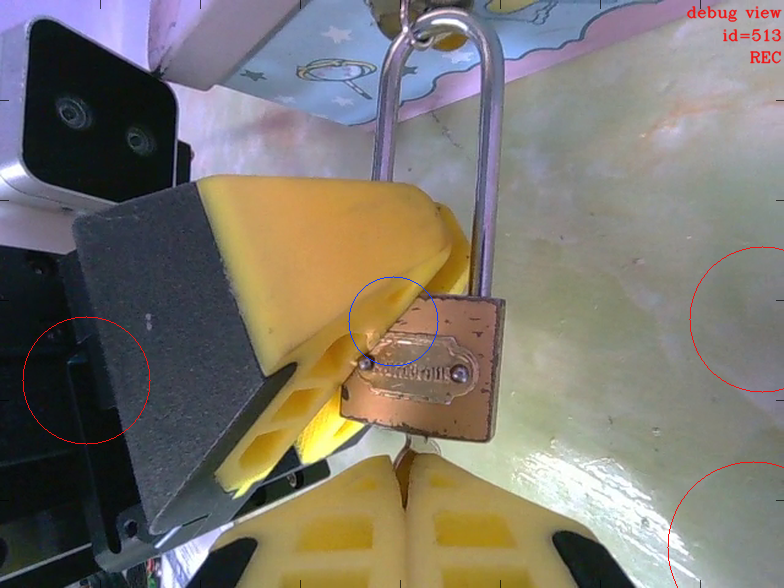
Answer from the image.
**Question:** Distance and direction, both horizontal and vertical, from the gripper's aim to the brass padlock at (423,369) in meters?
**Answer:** The move is 0.003 m to the right and 0.024 m up.

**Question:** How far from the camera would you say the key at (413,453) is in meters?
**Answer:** Roughly 0.091 m.

